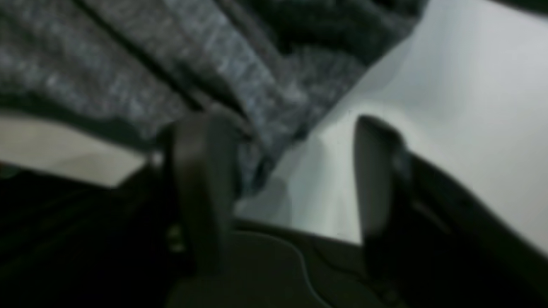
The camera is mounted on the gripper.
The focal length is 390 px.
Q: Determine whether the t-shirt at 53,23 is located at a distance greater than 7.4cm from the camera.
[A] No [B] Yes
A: B
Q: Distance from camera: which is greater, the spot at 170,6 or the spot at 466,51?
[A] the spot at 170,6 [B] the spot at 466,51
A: B
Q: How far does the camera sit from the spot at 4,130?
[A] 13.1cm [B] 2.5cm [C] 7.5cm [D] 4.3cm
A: A
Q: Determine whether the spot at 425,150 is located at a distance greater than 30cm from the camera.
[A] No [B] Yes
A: A
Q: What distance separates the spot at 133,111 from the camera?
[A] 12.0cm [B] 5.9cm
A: A
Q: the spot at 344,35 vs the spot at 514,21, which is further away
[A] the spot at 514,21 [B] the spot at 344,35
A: A
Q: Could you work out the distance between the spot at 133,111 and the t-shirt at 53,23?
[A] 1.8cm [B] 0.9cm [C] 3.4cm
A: C
